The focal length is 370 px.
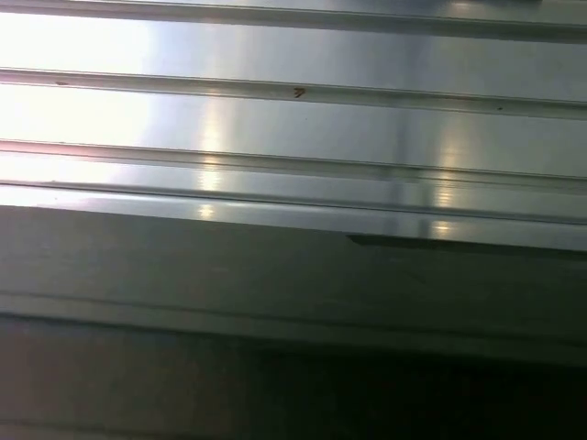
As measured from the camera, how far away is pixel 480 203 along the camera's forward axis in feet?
0.690

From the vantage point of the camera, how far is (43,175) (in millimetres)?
215

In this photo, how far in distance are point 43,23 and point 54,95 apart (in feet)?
0.125

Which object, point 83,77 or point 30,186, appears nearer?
point 83,77

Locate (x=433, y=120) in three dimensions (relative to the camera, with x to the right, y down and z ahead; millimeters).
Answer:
(80, -59, 204)

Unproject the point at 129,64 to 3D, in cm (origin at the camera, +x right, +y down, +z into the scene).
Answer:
(-8.9, -8.9, 19.8)

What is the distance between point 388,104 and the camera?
200mm

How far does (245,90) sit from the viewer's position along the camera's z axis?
202 mm

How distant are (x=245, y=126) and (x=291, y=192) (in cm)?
4.6

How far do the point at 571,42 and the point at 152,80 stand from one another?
0.750 feet

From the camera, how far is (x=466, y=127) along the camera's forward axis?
20.4 cm

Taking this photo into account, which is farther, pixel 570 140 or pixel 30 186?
pixel 30 186

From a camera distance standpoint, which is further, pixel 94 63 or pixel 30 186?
pixel 30 186

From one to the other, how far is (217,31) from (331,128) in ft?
0.270

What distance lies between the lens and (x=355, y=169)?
0.210 metres

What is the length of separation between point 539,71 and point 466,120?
44 mm

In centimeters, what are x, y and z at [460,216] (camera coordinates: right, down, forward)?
(9.9, -0.5, 21.1)

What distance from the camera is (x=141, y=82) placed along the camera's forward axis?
0.661 ft

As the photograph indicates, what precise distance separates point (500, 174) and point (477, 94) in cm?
4.7

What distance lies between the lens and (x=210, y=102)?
20.3 cm

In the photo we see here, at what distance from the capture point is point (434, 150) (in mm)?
206
